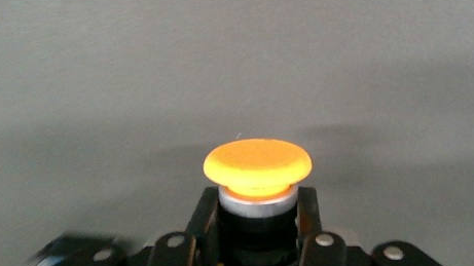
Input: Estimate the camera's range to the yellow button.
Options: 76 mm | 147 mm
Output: 147 mm
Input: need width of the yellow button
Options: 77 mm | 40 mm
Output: 40 mm
